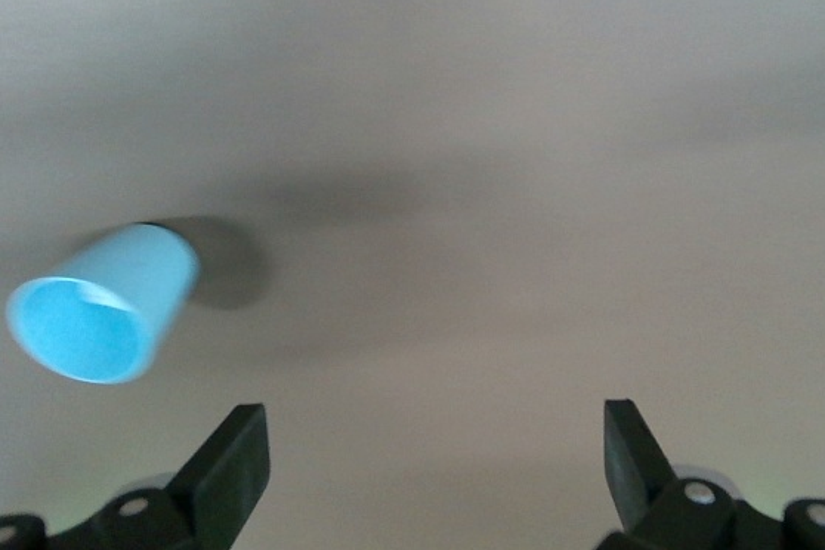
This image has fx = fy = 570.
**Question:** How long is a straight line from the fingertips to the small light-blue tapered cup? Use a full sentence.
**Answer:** The Euclidean distance from the gripper fingertips to the small light-blue tapered cup is 0.292 metres.

